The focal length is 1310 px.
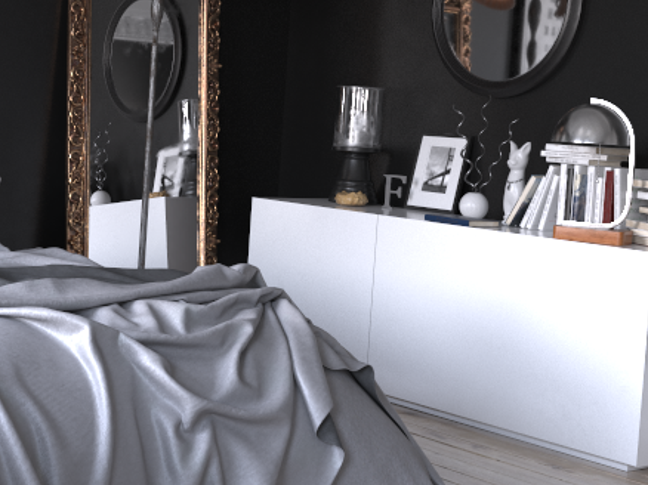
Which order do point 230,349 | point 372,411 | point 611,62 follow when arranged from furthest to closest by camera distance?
point 611,62
point 372,411
point 230,349

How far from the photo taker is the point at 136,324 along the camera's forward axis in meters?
4.09

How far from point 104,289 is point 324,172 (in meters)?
3.40

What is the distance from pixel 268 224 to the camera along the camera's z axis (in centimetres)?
690

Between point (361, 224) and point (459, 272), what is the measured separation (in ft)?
2.10

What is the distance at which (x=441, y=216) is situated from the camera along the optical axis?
6.07 meters

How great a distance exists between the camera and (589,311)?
5.48m

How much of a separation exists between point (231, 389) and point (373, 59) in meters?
3.57

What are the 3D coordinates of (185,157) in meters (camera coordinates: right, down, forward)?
(-0.76, -0.47, 7.16)

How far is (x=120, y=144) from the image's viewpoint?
6862 mm

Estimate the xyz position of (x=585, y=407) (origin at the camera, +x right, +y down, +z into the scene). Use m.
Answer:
(1.04, 0.66, 5.50)

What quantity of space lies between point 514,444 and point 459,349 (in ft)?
1.61

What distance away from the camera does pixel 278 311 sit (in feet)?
14.6

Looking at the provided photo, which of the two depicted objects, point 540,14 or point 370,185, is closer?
point 540,14

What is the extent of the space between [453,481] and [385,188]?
2460mm

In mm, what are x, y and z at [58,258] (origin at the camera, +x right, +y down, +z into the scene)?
(-1088, 66, 5315)

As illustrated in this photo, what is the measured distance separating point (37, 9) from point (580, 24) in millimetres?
2668

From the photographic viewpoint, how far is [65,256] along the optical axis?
533cm

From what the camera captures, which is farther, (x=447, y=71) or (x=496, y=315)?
(x=447, y=71)

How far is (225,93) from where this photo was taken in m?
7.46

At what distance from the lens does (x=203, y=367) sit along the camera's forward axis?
406 cm

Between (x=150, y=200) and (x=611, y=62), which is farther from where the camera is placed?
(x=150, y=200)

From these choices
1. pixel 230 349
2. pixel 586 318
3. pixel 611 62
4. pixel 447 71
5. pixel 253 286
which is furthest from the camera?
pixel 447 71
